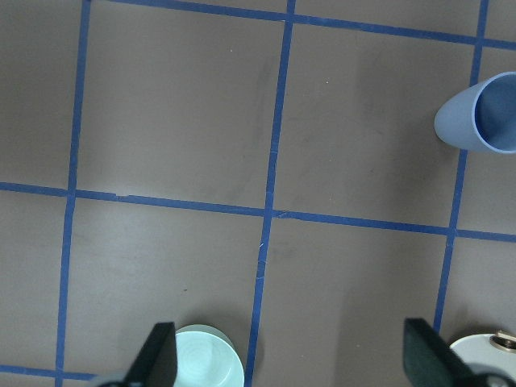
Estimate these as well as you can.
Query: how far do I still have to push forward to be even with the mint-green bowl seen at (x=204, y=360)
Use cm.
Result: 30.7 cm
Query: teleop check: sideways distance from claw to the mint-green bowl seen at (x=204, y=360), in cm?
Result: left 8.4 cm
